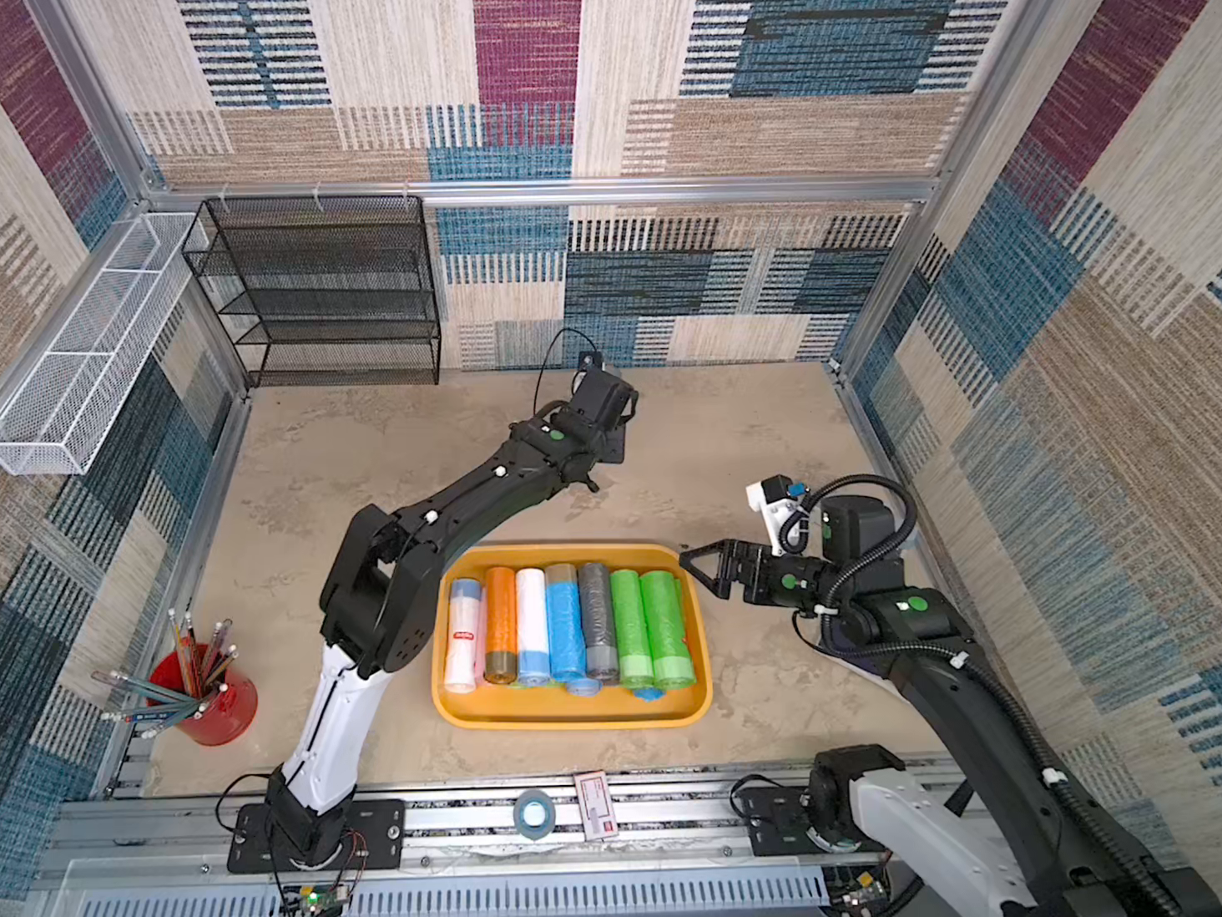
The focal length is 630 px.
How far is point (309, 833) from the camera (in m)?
0.630
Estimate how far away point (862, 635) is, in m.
0.568
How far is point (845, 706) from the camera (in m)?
0.843
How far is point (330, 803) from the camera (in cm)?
63.7
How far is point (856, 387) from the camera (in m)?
1.250
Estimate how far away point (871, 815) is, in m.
0.622
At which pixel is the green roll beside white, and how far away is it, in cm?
(634, 653), 81.1 cm
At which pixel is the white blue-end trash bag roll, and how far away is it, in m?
(532, 595), 0.861 m
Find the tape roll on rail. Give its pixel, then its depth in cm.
(534, 832), 74.5 cm
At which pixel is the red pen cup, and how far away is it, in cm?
(194, 686), 79.0 cm
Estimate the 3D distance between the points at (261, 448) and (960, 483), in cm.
114.4
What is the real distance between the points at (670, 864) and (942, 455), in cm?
73.0
